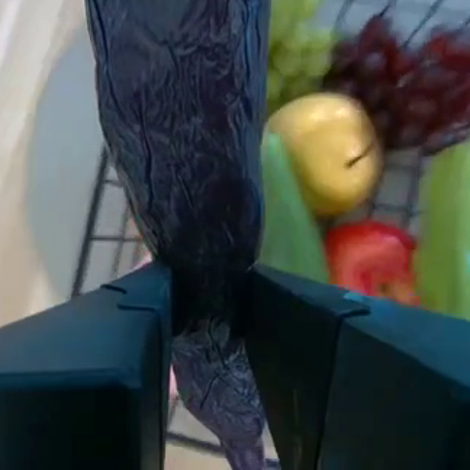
In this image, is the produce at (324, 128) narrower than 2 centimetres? nope
What's the camera's distance to the produce at (324, 128) in cm? 27 centimetres
